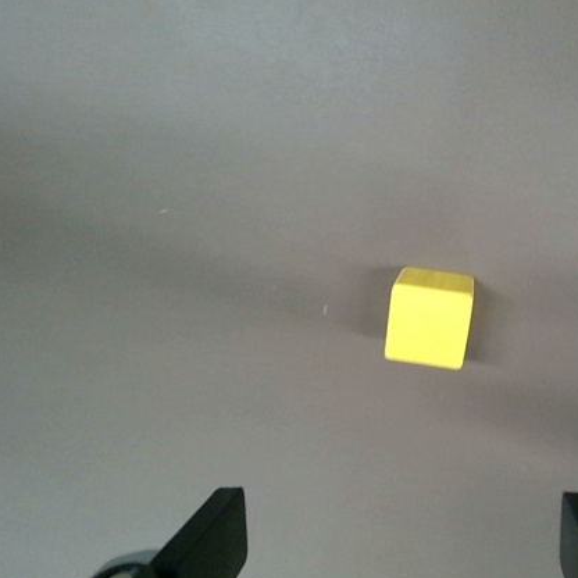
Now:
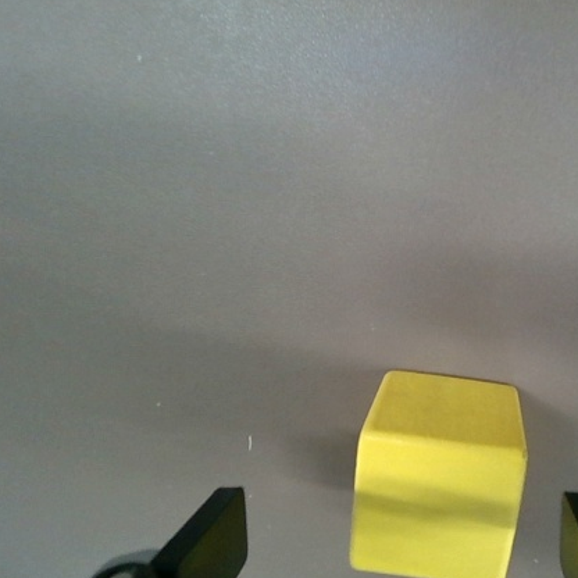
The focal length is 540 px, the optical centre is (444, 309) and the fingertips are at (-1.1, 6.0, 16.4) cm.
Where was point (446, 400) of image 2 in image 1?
[435, 277]
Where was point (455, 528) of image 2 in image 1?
[437, 335]
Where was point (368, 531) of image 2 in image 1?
[395, 337]
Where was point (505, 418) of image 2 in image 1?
[465, 284]
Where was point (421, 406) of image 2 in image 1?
[422, 278]
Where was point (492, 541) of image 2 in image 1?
[456, 342]
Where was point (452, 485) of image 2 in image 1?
[436, 312]
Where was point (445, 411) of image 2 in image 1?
[434, 280]
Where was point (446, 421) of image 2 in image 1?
[434, 283]
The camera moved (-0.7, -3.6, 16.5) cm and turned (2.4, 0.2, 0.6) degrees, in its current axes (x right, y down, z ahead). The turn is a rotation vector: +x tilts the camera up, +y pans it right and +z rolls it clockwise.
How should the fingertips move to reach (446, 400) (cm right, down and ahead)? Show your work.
Same point in image 1: (435, 277)
Lens distortion: small
Without the rotation = (435, 277) rotated by (-2.4, -0.2, -0.6) degrees = (433, 300)
Shift in y = 300 - 400 = -100 px
Pixels from centre = 300 - 309 = -9 px
Depth = (focal length * move down - pixels from centre * move ahead) / shift = (540 * (-3.6) - (-9) * 16.5) / (-100) = (-1944 - (-148.5)) / (-100) = -1795.5 / (-100) = 18.0 cm
Right of the camera = (x - centre x) * depth / focal length = (446 - 444) * 18.0 / 540 = 0.1 cm
Down from the camera = (y - centre y) * depth / focal length = (400 - 309) * 18.0 / 540 = 3.0 cm
From the fingertips = (right, down, depth) - fingertips = (0.1, 3.0, 18.0) - (-1.1, 6.0, 16.4) = (1.2, -3.0, 1.6) cm
If I closed now, would that point be between the fingertips? no
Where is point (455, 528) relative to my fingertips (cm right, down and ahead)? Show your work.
Same point in image 1: (437, 335)
Lens distortion: small
Without the rotation = (437, 335) rotated by (-2.4, -0.2, -0.6) degrees = (435, 358)
Shift in y = 358 - 528 = -170 px
Pixels from centre = 358 - 309 = 49 px
Depth = (focal length * move down - pixels from centre * move ahead) / shift = (540 * (-3.6) - 49 * 16.5) / (-170) = (-1944 - 808.5) / (-170) = -2752.5 / (-170) = 16.2 cm
Right of the camera = (x - centre x) * depth / focal length = (455 - 444) * 16.2 / 540 = 0.3 cm
Down from the camera = (y - centre y) * depth / focal length = (528 - 309) * 16.2 / 540 = 6.6 cm
From the fingertips = (right, down, depth) - fingertips = (0.3, 6.6, 16.2) - (-1.1, 6.0, 16.4) = (1.4, 0.6, -0.2) cm
If I closed now, would that point be between the fingertips? yes
